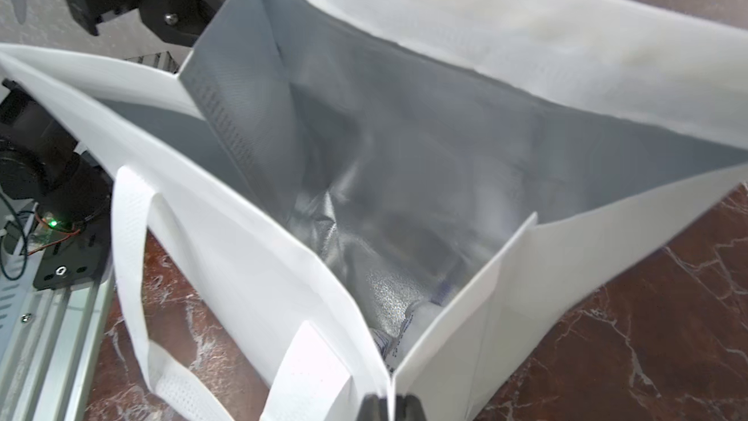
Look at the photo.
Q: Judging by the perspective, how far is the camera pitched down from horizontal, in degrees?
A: 55°
